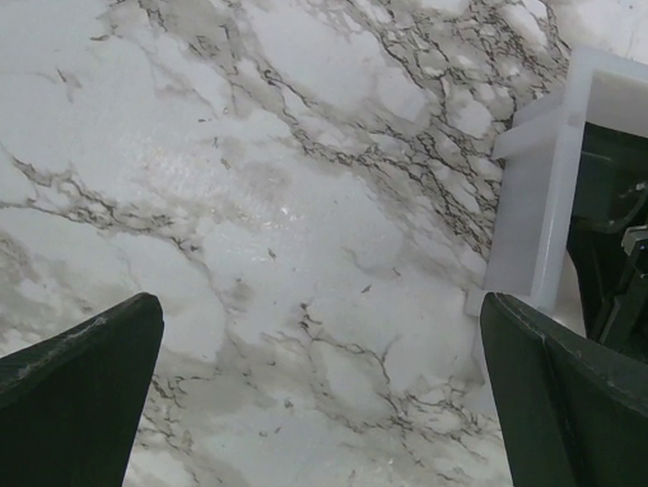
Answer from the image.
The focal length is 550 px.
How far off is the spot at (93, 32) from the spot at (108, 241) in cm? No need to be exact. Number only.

11

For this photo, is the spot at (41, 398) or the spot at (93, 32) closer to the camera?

spot at (41, 398)

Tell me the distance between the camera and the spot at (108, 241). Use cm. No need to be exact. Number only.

29

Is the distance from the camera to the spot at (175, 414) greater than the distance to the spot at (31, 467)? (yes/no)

yes

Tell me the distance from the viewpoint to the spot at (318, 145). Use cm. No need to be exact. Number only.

30

